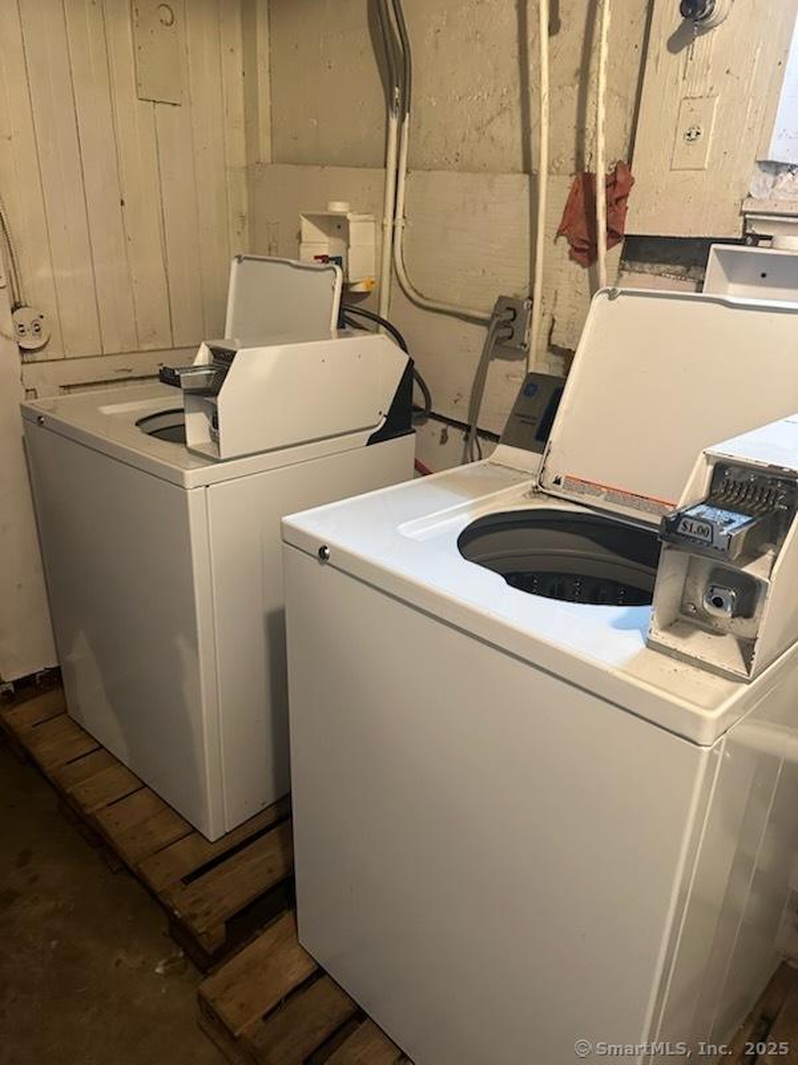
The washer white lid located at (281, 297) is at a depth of 2.893m.
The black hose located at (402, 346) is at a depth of 2.954m.
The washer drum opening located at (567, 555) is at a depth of 2.239m.
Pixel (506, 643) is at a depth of 1.755m.
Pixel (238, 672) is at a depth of 2.567m.
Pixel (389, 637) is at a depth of 1.933m.
